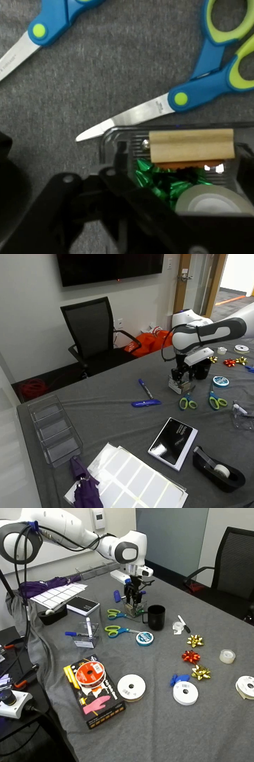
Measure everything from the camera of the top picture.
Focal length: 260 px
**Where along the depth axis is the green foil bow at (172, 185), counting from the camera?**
Around 19 centimetres.

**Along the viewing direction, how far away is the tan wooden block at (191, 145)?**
Around 16 centimetres.

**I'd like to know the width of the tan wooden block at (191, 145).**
Around 2 centimetres.

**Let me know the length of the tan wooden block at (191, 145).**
Around 5 centimetres.

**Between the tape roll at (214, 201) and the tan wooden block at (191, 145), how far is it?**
Around 4 centimetres.

